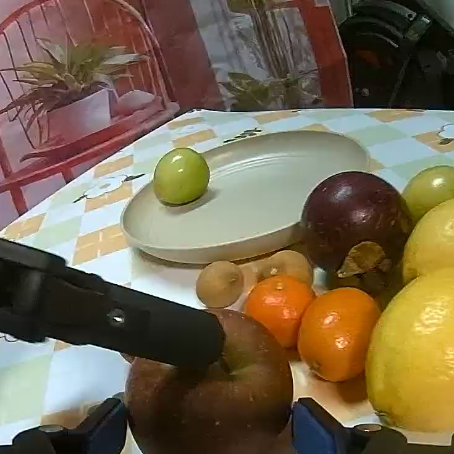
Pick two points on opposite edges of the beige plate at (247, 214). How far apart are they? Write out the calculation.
Real size ≈ 18.4 cm
Edge pixels: (125, 233), (367, 162)
Size in pixels = √((367 - 125)² + (233 - 162)²) = 252 px
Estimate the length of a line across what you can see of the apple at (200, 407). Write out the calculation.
Real size ≈ 5.3 cm
Edge pixels: (139, 447), (285, 353)
Size in pixels = √((285 - 139)² + (447 - 353)²) = 174 px
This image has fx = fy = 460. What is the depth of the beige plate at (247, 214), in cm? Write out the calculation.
Depth = focal length × real size / size in pixels = 460 × 18.4 / 252 = 33.6 cm
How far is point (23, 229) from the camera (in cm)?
48.5
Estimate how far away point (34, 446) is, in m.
0.086
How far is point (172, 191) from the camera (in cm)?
36.0
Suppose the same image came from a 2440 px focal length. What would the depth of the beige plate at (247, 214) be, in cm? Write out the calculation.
Depth = focal length × real size / size in pixels = 2440 × 18.4 / 252 = 178.2 cm
